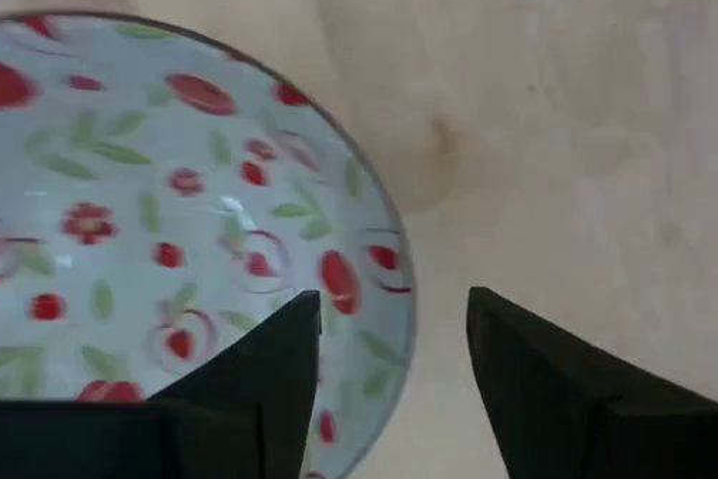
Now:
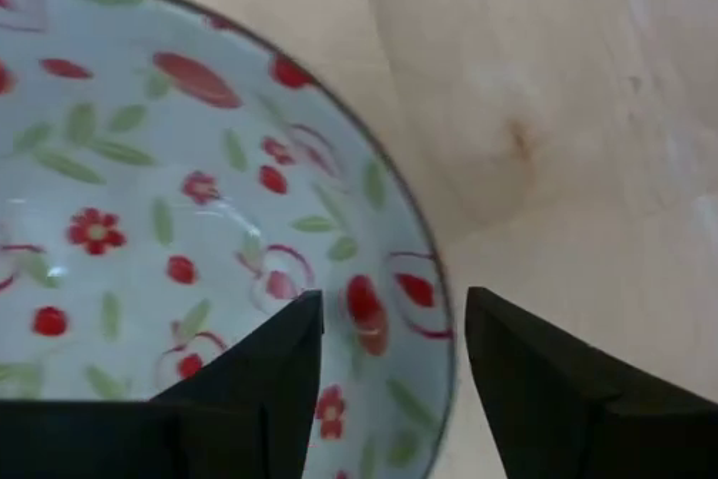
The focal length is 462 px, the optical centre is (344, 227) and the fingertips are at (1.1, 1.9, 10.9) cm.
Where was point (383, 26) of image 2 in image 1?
[331, 36]
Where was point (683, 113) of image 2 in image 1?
[568, 115]
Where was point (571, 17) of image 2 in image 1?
[482, 35]
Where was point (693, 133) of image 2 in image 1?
[575, 132]
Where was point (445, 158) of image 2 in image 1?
[383, 150]
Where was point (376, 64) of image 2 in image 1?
[325, 69]
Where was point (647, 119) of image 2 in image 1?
[541, 119]
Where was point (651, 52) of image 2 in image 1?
[543, 64]
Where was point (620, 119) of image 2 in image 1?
[521, 118]
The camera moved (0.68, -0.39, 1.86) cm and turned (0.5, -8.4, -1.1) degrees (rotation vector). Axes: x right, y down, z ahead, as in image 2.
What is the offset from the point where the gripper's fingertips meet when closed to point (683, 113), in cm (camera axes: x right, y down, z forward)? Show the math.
Match in image 1: (568, 115)
Lens distortion: small, but the point shifts too little to triangulate reliably
Estimated depth ≈ 12.1 cm
Right of the camera = (x - centre x) · depth / focal length = (683 - 344) · 12.1 / 462 = 8.9 cm
Down from the camera = (y - centre y) · depth / focal length = (113 - 227) · 12.1 / 462 = -3.0 cm
Offset = (right, down, depth) - fingertips = (8.9, -3.0, 12.1) - (1.1, 1.9, 10.9) = (7.8, -4.9, 1.2) cm
Between the fingers? no
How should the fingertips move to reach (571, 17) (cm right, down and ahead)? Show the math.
Match in image 1: (482, 35)
Lens distortion: small
Without the rotation = (482, 35) rotated by (-0.5, 8.4, 1.1) degrees = (563, 32)
Parallax in y = 32 - 17 = 15 px
Pixels from centre = 32 - 227 = -195 px
Depth = (focal length · move down - pixels from centre · move ahead) / parallax = (462 · (-0.39) - (-195) · 1.86) / 15 = (-180.18 - (-362.7)) / 15 = 182.52 / 15 = 12.2 cm
Right of the camera = (x - centre x) · depth / focal length = (571 - 344) · 12.2 / 462 = 6.0 cm
Down from the camera = (y - centre y) · depth / focal length = (17 - 227) · 12.2 / 462 = -5.5 cm
Offset = (right, down, depth) - fingertips = (6.0, -5.5, 12.2) - (1.1, 1.9, 10.9) = (4.9, -7.4, 1.3) cm
Between the fingers? no
